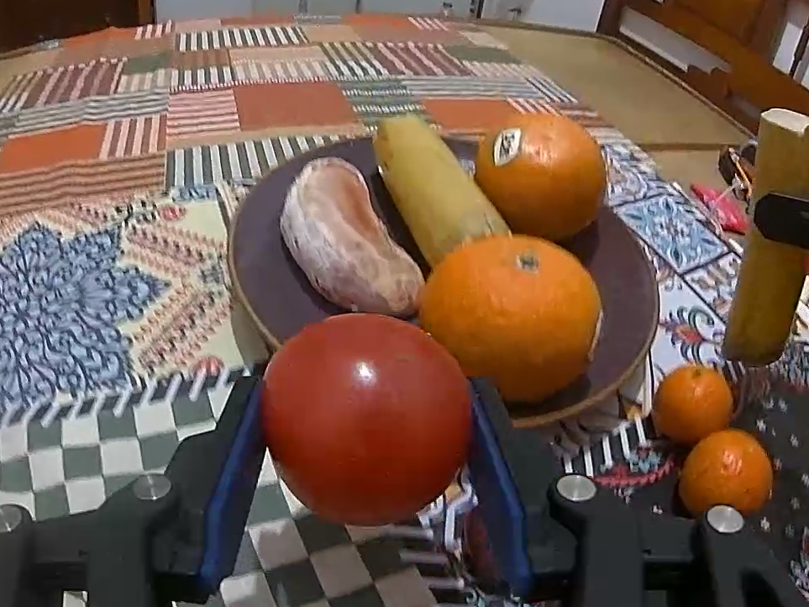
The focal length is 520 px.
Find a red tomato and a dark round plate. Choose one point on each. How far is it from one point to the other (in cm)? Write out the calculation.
Red tomato: pixel (367, 419), depth ≈ 9.5 cm
Dark round plate: pixel (274, 287), depth ≈ 20.2 cm
Difference across the image ≈ 4.1 cm
Depth difference = 20.2 - 9.5 = 10.7 cm
Total distance = √(difference across the image² + depth difference²) = √(4.1² + 10.7²) = 11.5 cm
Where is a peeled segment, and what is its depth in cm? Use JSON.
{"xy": [334, 234], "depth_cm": 20.8}
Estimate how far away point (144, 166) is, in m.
0.627
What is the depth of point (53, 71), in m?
0.871
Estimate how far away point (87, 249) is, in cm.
23.8
